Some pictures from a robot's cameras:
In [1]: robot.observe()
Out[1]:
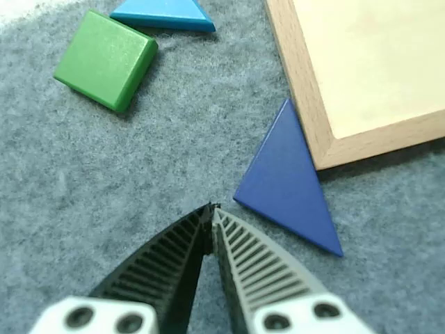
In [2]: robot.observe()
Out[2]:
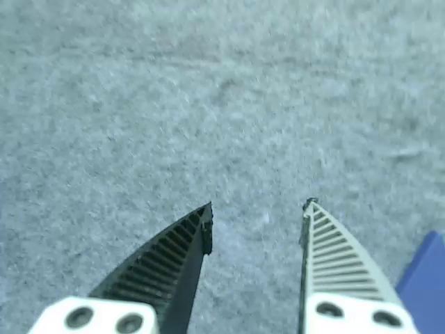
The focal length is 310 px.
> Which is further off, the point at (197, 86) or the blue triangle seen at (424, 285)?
That's the point at (197, 86).
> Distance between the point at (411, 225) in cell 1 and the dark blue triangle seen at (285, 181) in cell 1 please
Just about 52 mm.
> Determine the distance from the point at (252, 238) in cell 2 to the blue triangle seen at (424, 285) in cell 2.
It comes to 85 mm.
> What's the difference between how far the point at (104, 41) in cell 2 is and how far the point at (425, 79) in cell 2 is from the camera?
The point at (104, 41) in cell 2 is farther by 41 mm.
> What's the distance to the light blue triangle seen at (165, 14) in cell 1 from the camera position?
Around 135 mm.
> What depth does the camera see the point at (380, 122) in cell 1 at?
I'd say 125 mm.
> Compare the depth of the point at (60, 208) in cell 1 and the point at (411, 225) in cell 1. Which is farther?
It's the point at (60, 208) in cell 1.
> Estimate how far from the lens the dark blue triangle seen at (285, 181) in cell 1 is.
Somewhere near 124 mm.
